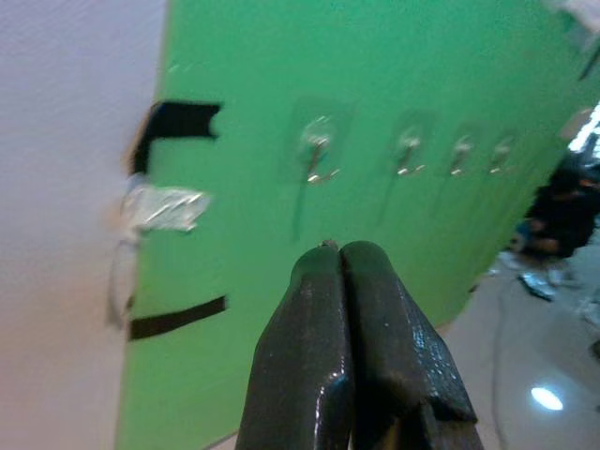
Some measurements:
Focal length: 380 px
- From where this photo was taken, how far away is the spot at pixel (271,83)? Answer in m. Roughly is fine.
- about 0.20 m
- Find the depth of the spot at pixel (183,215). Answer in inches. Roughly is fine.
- about 8 in
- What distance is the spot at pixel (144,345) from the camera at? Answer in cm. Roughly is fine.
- about 24 cm
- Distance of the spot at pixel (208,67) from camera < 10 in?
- yes
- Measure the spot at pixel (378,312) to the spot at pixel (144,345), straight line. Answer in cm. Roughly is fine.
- about 22 cm
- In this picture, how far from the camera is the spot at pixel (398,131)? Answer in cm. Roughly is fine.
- about 29 cm
